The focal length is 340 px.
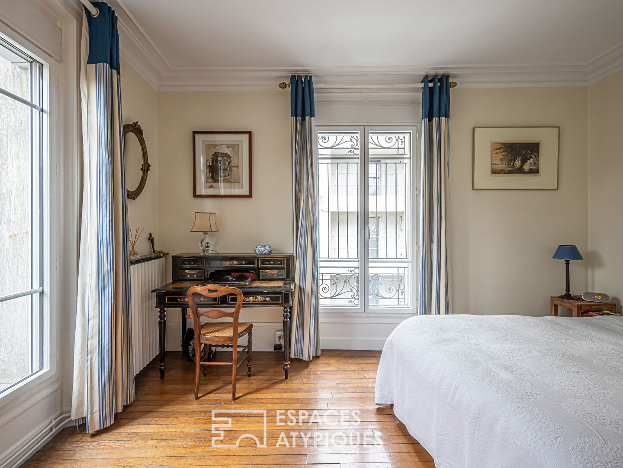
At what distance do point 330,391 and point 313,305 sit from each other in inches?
35.0

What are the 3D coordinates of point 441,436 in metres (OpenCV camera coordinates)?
(0.60, 0.94, 1.58)

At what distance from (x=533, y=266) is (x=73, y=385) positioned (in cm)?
418

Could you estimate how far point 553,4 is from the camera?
2.45 metres

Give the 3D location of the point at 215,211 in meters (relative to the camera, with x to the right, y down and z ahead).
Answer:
(-1.03, -0.24, 3.54)

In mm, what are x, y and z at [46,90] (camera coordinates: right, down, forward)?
(-1654, -893, 2016)

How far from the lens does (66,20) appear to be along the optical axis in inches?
84.1

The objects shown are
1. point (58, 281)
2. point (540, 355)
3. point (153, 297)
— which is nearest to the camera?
point (540, 355)

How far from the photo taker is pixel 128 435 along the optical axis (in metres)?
2.08

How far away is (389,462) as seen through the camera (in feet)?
6.23

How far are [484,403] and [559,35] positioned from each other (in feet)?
10.1

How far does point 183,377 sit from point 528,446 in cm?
263

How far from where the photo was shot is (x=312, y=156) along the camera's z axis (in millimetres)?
3396

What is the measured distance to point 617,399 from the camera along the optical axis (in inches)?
50.6

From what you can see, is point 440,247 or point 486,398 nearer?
point 486,398

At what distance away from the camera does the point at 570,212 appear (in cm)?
358

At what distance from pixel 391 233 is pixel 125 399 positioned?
2.83 m

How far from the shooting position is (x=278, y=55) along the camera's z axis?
3.10 metres

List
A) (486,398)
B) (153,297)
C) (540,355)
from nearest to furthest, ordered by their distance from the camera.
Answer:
(486,398)
(540,355)
(153,297)

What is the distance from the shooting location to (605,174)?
3398 mm

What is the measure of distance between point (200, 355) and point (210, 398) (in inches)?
13.0

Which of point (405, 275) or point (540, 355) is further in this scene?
point (405, 275)

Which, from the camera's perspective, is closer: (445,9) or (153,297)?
(445,9)
